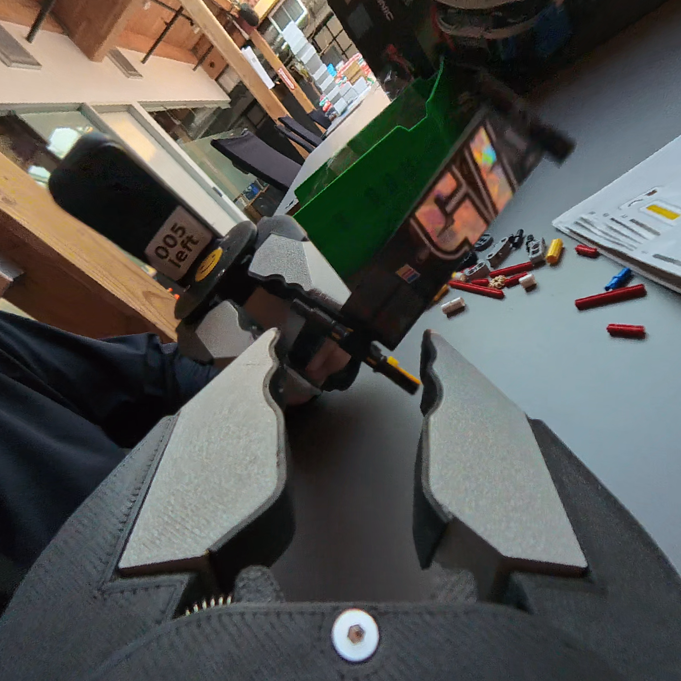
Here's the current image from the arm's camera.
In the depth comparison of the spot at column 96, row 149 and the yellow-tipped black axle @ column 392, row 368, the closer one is the yellow-tipped black axle @ column 392, row 368.
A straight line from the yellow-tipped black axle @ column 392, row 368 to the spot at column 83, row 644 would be 11.4 cm long.
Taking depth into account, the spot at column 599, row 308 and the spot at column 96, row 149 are 26.6 cm apart.
